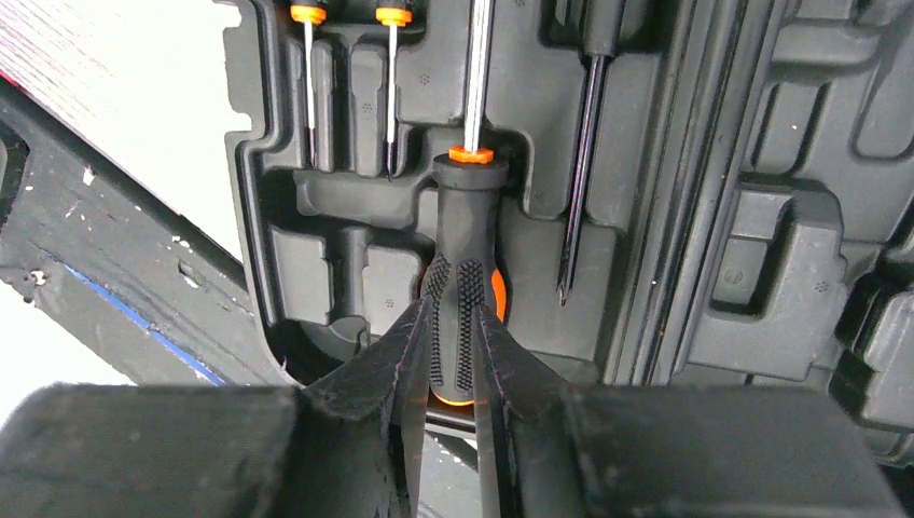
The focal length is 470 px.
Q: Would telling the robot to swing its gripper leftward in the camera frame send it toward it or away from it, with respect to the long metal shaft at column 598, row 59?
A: away from it
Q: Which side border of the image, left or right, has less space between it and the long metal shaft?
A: right
